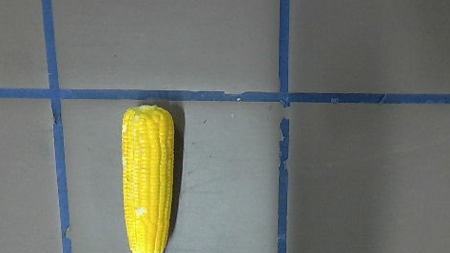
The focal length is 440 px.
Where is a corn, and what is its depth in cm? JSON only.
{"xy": [146, 124], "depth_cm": 42.1}
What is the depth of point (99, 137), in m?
0.47
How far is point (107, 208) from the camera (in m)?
0.48
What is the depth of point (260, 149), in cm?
46.9
